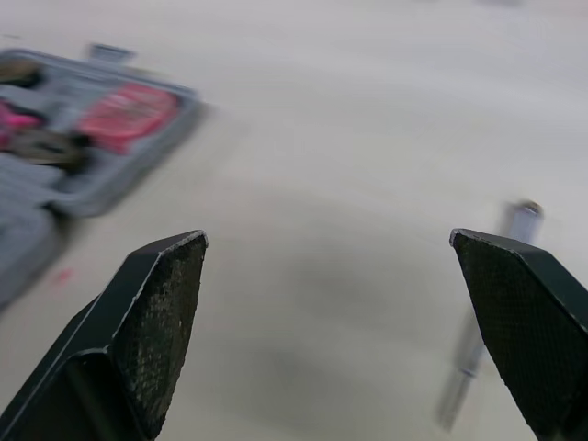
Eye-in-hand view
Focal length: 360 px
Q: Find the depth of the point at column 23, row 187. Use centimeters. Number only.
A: 19.2
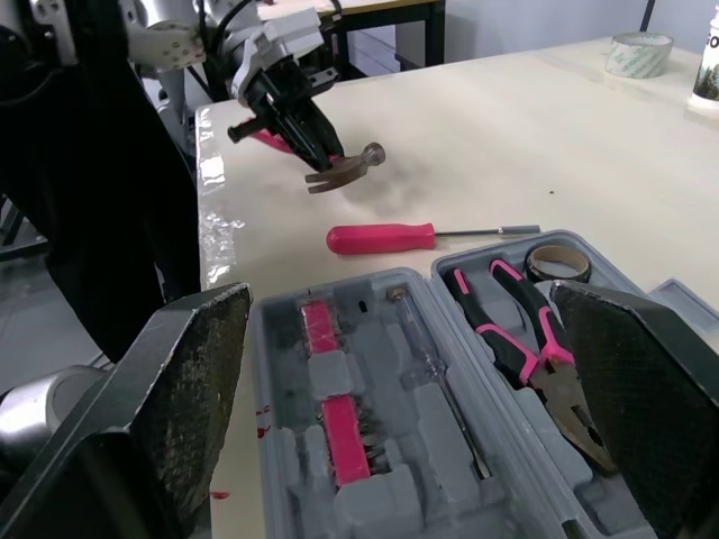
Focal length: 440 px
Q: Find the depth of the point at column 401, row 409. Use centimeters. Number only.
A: 23.3
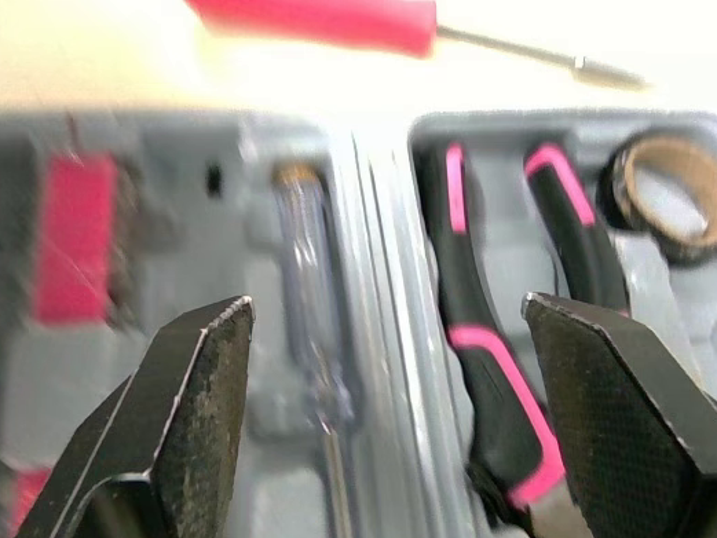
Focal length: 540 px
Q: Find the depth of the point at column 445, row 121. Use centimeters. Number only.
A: 15.7
